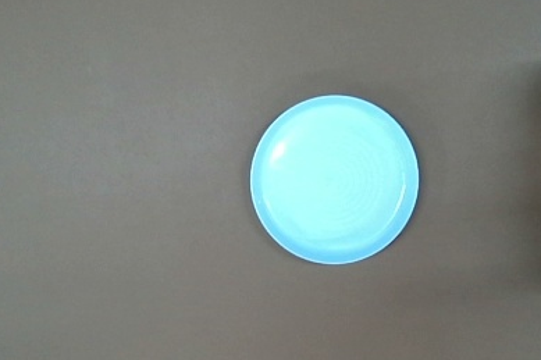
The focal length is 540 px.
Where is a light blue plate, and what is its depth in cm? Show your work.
Position in the image: (333, 164)
Opposite edges: (334, 96), (334, 263)
Size in the image = 263 − 96 = 167 px
Physical size ≈ 18.5 cm
Depth = focal length × physical size / size in the image = 540 × 18.5 / 167 = 59.8 cm
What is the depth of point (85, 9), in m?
0.605
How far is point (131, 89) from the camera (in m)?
0.615
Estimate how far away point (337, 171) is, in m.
0.606
